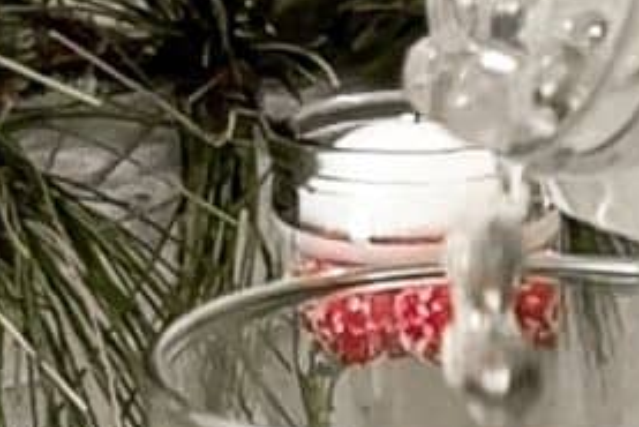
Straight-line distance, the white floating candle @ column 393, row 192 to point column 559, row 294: 5.3 inches.
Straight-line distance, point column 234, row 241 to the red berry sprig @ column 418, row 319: 7.4 inches.
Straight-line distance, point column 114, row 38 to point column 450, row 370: 9.1 inches.
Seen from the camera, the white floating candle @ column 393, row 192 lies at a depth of 33.7 inches.
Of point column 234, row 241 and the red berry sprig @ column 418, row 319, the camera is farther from point column 234, row 241.
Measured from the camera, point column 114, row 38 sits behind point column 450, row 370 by 7.9 inches.
